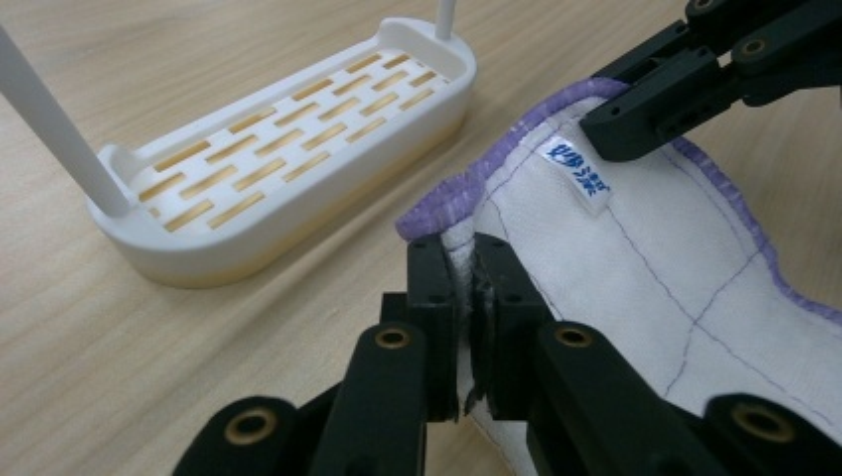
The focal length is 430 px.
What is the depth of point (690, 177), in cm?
15.7
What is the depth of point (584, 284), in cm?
12.7
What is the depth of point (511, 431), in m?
0.108
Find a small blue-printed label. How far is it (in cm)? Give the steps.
Position in the image: (580, 169)
Opposite edges: (550, 139), (607, 203)
Apparent size = √((607 - 550)² + (203 - 139)²) = 86 px
Actual size ≈ 2.6 cm
Distance = focal length · actual size / apparent size = 430 · 2.6 / 86 = 13.0 cm
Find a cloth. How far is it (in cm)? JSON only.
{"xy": [648, 256], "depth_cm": 14.0}
